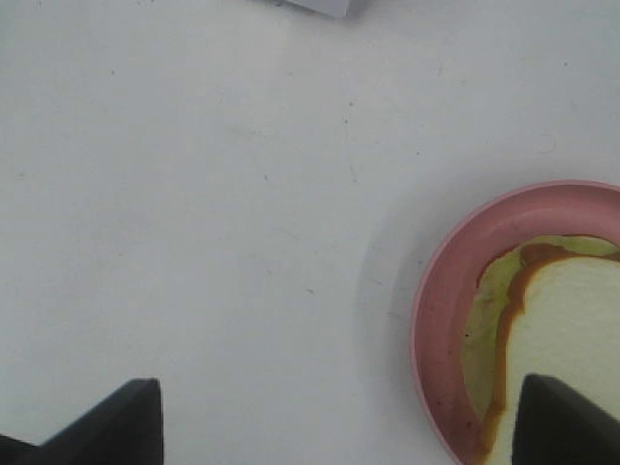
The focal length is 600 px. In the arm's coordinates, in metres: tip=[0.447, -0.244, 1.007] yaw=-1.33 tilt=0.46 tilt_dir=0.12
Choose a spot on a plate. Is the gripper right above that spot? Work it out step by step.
Plate: at (571, 207)
Going straight down, the gripper lands at: (305, 351)
Gap right in the image ≈ 0.170 m
Gap up in the image ≈ 0.094 m
Image right, in the arm's axes = (cos(yaw), sin(yaw)) = (cos(-1.33), sin(-1.33)) = (0.238, -0.971)
Image up, in the arm's axes = (-sin(yaw), cos(yaw)) = (0.971, 0.238)
Move = gap right × image right + gap up × image up = 0.170 × (0.238, -0.971) + 0.094 × (0.971, 0.238) = (0.132, -0.143) m
Target = tip + move = (0.447, -0.244) + (0.132, -0.143) = (0.579, -0.387) m
Length of the move = √(0.132² + (-0.143)²) = 0.195 m
Lined up (within 0.02 m)? 0.195 ≥ 0.02, so no
